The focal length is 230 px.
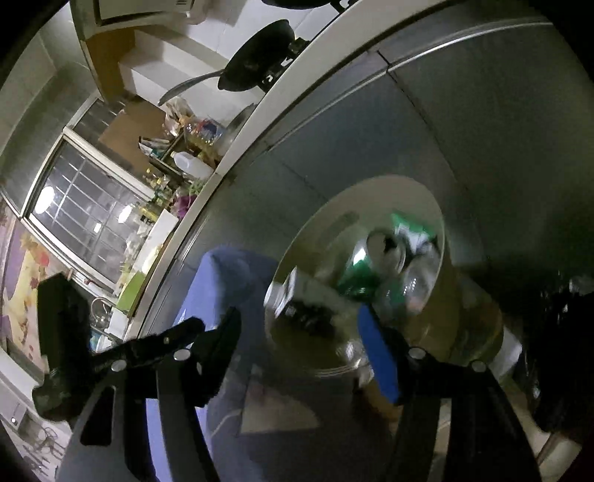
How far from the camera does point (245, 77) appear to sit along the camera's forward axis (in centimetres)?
48.0

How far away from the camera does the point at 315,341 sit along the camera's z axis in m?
0.229

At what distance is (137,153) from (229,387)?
1.521 m

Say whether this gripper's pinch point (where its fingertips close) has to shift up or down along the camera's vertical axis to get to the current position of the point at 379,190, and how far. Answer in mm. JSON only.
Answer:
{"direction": "up", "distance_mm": 102}

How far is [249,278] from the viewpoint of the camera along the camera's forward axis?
1.439 feet

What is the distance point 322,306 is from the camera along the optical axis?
0.764 feet

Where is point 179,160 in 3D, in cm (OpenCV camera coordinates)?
(-61.2, -48.0, 98.5)

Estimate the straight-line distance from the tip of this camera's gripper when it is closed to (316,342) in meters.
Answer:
0.115

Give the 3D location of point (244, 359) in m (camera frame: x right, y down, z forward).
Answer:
(-0.057, 0.110, 0.213)

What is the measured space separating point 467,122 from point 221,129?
1.015m

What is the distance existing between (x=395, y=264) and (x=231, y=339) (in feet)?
0.559

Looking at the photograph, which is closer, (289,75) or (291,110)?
(289,75)

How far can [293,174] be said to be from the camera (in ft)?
1.783

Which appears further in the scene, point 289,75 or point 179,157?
point 179,157

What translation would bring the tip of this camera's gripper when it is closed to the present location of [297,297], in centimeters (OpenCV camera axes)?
(-0.3, 0.7, 9.6)

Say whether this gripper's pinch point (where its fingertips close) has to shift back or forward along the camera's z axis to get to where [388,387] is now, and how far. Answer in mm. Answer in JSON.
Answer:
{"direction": "back", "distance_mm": 60}

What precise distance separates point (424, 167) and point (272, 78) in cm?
52.9

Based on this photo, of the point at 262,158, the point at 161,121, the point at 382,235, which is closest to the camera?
the point at 382,235

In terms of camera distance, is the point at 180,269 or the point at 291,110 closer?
the point at 291,110

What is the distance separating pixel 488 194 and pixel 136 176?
5.266 ft

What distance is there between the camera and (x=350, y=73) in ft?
0.683

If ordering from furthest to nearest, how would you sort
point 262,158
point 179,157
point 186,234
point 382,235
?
point 179,157 > point 186,234 > point 262,158 > point 382,235

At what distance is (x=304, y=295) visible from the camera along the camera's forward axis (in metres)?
0.228

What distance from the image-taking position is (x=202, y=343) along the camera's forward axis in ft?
0.278

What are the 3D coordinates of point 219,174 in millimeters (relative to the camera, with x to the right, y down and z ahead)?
(-298, -299, 782)

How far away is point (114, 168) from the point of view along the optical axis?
100.8 centimetres

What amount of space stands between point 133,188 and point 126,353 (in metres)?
1.440
